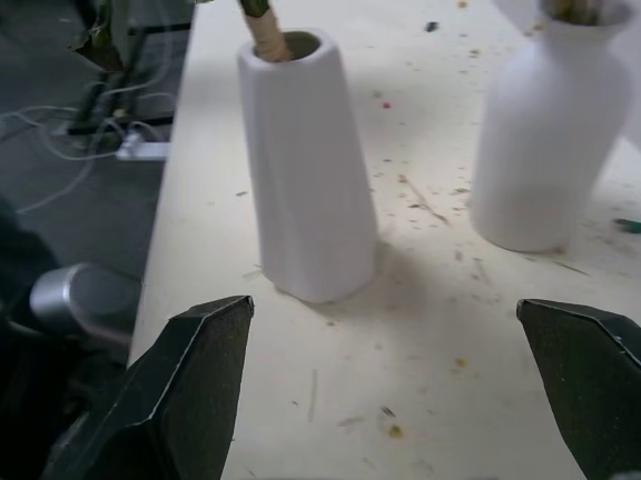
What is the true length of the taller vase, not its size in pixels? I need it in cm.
Around 13.4 centimetres
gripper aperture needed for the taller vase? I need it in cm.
Around 5.4 centimetres
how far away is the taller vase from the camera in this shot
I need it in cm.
Around 19.1 centimetres
